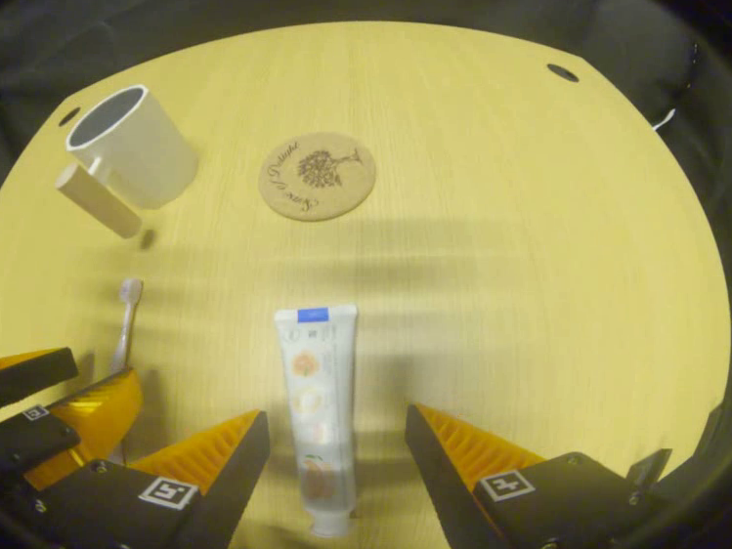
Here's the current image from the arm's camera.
**Can you tell how much farther the camera is from the surface at (348, 40) than from the surface at (337, 180), in mm?**
My estimate is 101 millimetres.

**Which one is more distant from the lens: the surface at (72, 227) or the surface at (365, 435)?**
The surface at (72, 227) is the farther one.

**Tell me how far into the scene the surface at (217, 456) sits, measured from the camera. (in mm)**
The depth is 91 millimetres.

**Camera-to-surface at (149, 389) range, in mm?**
It's roughly 180 millimetres from the lens.

